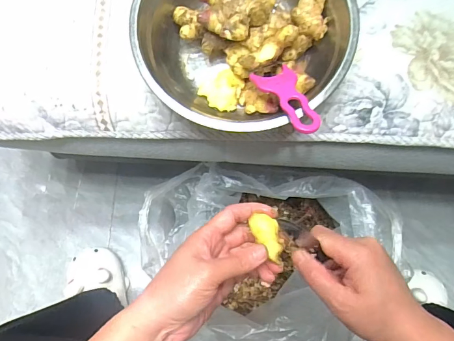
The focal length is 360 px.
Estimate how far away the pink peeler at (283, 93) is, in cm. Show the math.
Endpoints: (252, 73), (307, 133)
True size ≈ 7.7 cm
Size in the image = √((307 − 252)² + (133 − 73)²) = 81 px
Depth = focal length × true size / size in the image = 360 × 7.7 / 81 = 34.2 cm
